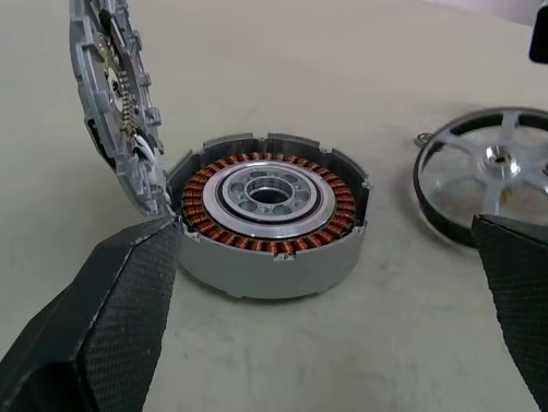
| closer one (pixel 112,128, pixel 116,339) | pixel 116,339 |
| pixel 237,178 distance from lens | 17.1 centimeters |
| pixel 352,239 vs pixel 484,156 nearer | pixel 352,239 |
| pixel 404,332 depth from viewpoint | 14.1 centimeters |
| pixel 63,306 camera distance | 6.2 centimeters |
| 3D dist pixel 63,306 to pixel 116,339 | 0.9 centimeters |
